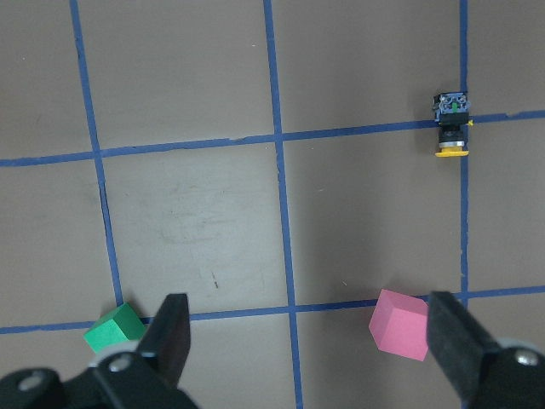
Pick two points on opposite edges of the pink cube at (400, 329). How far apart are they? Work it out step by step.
Physical size ≈ 7.7 cm
Opposite edges: (394, 353), (409, 296)
Size in pixels = √((409 − 394)² + (353 − 296)²) = 59 px
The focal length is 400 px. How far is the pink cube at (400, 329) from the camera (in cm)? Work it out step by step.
Depth = focal length × physical size / size in pixels = 400 × 7.7 / 59 = 52.2 cm
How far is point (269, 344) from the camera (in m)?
0.567
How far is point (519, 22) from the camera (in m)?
0.486
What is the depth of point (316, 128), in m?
0.511
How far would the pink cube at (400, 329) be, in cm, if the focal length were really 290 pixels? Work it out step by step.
Depth = focal length × physical size / size in pixels = 290 × 7.7 / 59 = 37.8 cm
